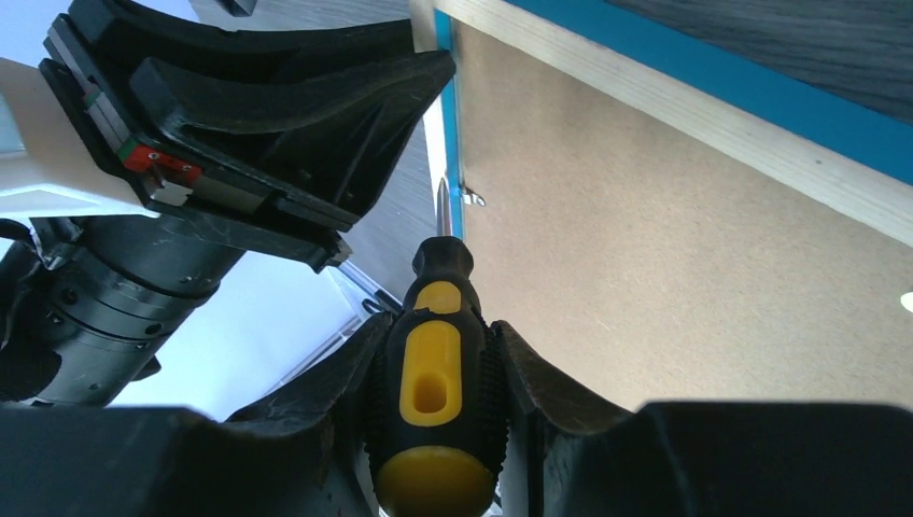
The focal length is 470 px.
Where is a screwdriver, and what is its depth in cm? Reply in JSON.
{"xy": [435, 442], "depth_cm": 9.0}
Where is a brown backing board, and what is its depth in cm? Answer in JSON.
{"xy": [686, 282], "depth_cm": 19.2}
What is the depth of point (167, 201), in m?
0.124
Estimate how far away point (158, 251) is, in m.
0.155
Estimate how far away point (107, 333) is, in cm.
16.4
